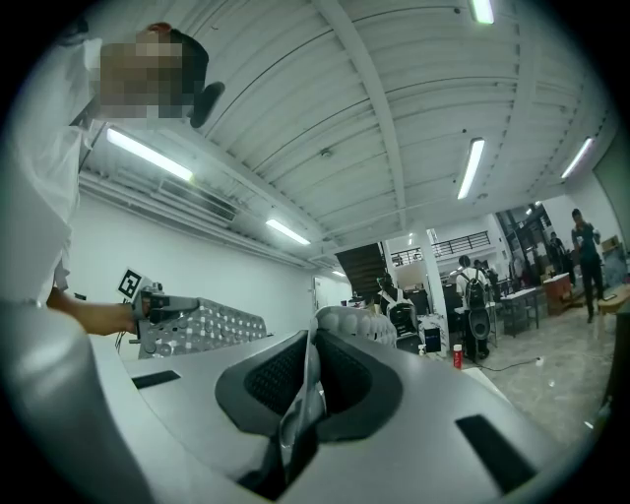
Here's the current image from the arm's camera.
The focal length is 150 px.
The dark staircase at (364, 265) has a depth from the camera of 4479 millimetres.
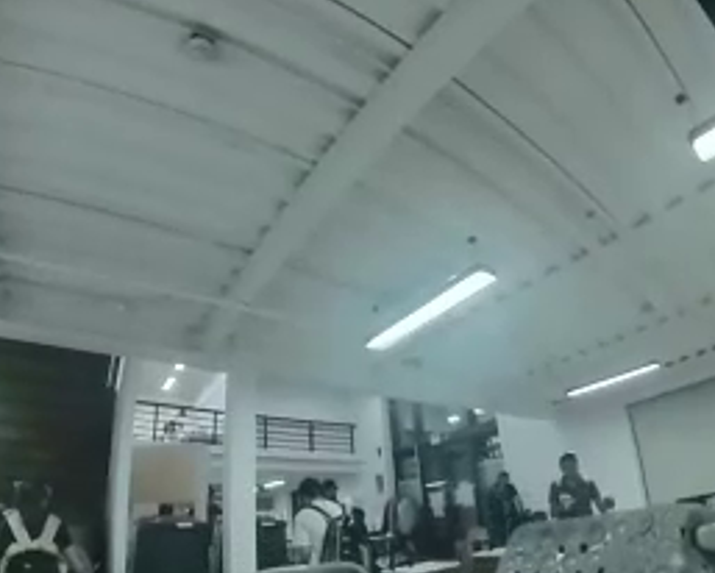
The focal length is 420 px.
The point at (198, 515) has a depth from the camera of 3946 millimetres.
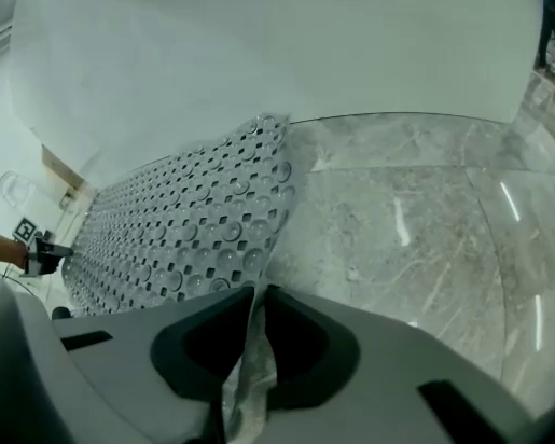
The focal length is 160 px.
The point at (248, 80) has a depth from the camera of 181 millimetres.
